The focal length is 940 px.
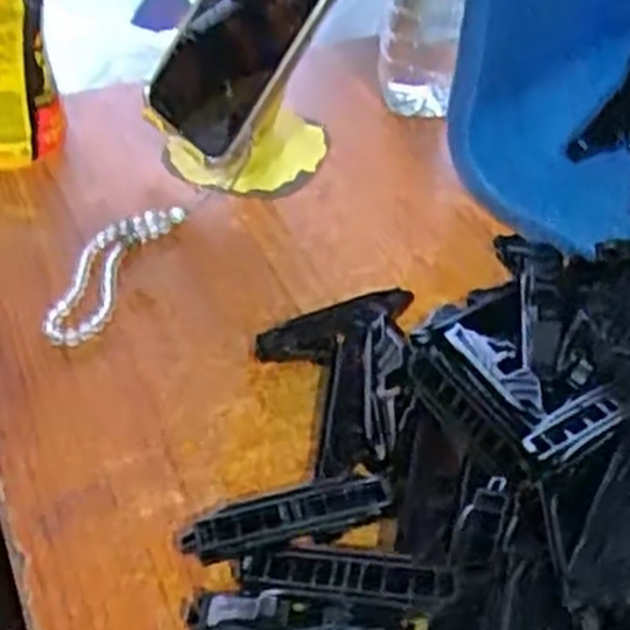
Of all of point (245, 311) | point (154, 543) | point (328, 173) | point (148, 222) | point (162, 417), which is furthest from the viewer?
point (328, 173)

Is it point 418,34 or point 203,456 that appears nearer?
point 203,456

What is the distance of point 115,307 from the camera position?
0.454 meters

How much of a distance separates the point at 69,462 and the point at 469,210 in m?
0.263

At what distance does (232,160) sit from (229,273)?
2.53 inches

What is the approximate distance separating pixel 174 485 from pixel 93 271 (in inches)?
5.34

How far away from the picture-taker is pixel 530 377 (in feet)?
1.282

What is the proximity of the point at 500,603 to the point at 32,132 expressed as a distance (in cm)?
36.4

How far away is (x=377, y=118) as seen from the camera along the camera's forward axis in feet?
2.022

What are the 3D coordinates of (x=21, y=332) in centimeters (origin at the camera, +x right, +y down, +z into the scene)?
(-14.0, 0.8, 44.3)

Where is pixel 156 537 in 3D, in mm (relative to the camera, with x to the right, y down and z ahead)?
(-61, 85, 366)

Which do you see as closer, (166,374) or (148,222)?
(166,374)

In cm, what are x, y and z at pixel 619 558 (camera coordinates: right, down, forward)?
(9.8, 7.8, 32.0)

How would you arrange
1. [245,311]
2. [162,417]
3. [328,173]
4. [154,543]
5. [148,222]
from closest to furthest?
[154,543] → [162,417] → [245,311] → [148,222] → [328,173]

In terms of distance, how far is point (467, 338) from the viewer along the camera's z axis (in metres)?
0.423

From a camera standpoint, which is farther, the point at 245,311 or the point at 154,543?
the point at 245,311

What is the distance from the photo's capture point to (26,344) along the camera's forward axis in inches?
17.26

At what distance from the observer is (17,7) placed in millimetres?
468

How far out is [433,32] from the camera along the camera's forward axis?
0.569 meters

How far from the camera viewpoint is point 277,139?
1.805 feet

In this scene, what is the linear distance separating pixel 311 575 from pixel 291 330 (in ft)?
0.415

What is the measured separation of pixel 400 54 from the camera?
580 mm

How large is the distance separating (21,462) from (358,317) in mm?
160
